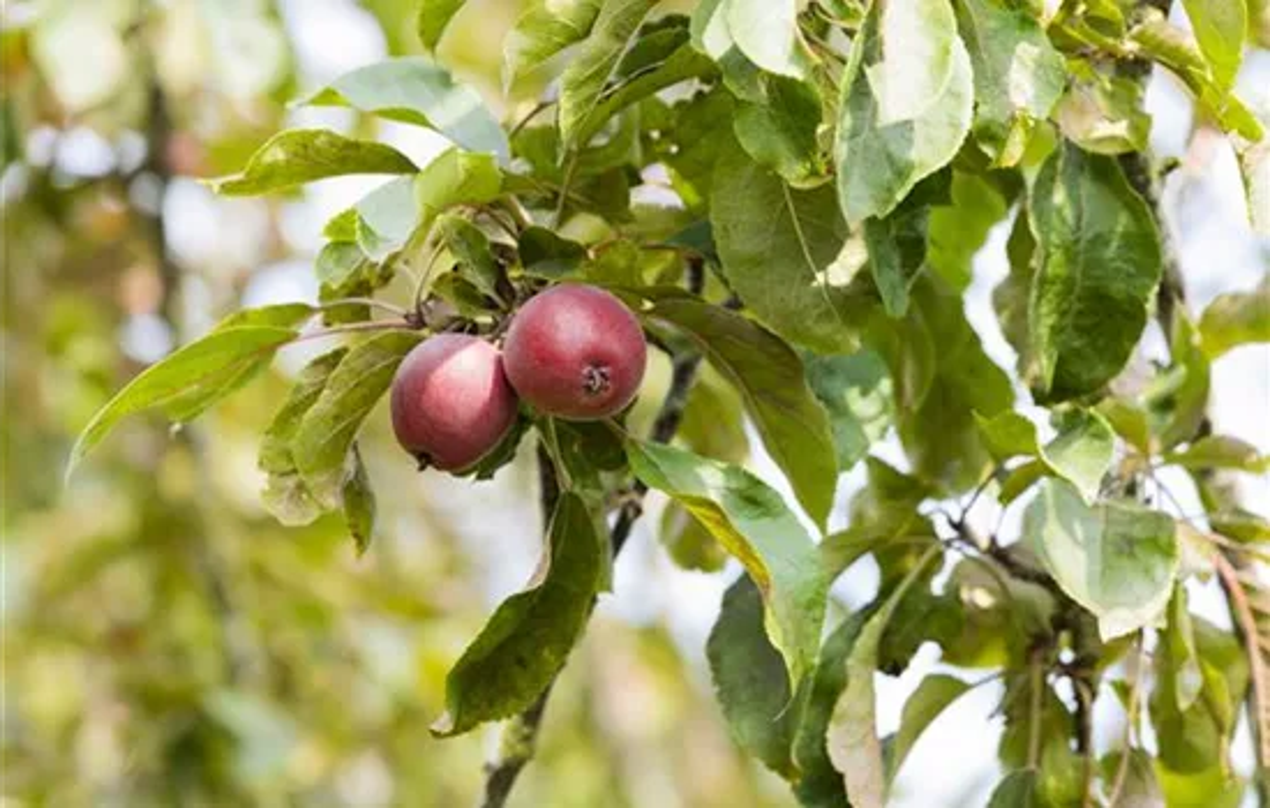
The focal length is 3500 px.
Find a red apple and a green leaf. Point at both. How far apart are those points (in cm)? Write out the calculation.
Red apple: pixel (576, 354), depth ≈ 96.4 cm
Green leaf: pixel (1088, 271), depth ≈ 104.8 cm
Difference across the image ≈ 15.4 cm
Depth difference = 104.8 − 96.4 = 8.4 cm
Distance = √(difference across the image² + depth difference²) = √(15.4² + 8.4²) = 17.5 cm
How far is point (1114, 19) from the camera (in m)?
1.01
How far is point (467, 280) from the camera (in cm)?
101.8
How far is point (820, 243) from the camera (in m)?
1.02
